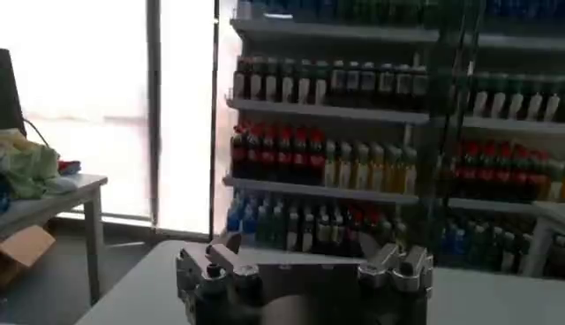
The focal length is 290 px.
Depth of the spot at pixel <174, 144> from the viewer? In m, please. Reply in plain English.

The distance between the lens and the spot at pixel <174, 144> is 2.03m.

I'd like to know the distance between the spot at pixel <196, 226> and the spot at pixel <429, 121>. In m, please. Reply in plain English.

A straight line from the spot at pixel <196, 226> to the spot at pixel <429, 121> would be 1.68m long.

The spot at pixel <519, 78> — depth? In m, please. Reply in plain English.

In this image, the depth of the spot at pixel <519, 78> is roughly 1.23m.

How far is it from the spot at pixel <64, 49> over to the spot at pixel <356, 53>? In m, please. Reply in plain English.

Between the spot at pixel <64, 49> and the spot at pixel <356, 53>, the distance is 1.95m.

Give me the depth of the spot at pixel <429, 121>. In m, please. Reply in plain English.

Looking through the camera, the spot at pixel <429, 121> is about 1.26m away.

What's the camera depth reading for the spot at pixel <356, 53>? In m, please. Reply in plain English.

The spot at pixel <356, 53> appears at a camera distance of 1.51m.

